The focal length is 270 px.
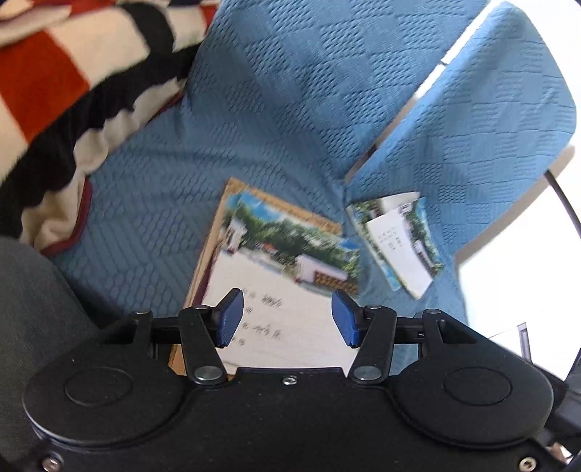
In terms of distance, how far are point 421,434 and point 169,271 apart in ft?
0.91

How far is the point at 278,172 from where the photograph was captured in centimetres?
43.9

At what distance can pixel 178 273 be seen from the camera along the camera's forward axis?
271 mm

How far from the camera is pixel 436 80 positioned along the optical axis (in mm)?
359

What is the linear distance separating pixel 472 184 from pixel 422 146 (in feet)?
0.53

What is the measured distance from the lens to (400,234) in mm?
520

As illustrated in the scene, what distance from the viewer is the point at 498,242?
57.7 cm

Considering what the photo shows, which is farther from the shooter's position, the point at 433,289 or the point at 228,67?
the point at 433,289

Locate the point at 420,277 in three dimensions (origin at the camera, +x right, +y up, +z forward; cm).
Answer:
(25.8, -9.8, 49.0)

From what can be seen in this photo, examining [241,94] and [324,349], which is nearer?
[324,349]

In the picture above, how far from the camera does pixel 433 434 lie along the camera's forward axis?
3.6cm

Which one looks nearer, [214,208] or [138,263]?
[138,263]

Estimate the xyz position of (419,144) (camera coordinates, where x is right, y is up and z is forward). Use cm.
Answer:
(22.8, 14.8, 42.7)

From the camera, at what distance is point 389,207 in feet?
1.72

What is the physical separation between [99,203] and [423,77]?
50.3 cm

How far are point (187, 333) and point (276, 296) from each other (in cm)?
19.0

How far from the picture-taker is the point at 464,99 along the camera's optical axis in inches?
13.84

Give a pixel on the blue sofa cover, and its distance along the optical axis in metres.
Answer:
(291, 109), 0.445 metres
